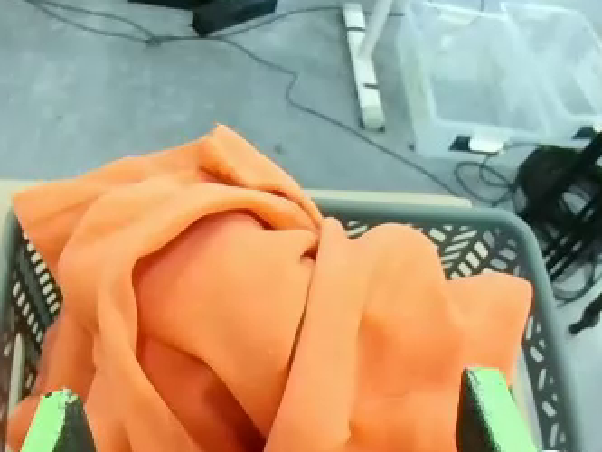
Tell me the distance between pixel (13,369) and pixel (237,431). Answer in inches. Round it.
6 in

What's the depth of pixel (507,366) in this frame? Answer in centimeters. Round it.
24 cm

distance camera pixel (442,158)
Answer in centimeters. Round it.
181 cm

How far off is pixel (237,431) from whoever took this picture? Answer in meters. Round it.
0.21 m

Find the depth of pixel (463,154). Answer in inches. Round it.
71 in

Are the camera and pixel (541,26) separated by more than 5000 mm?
no

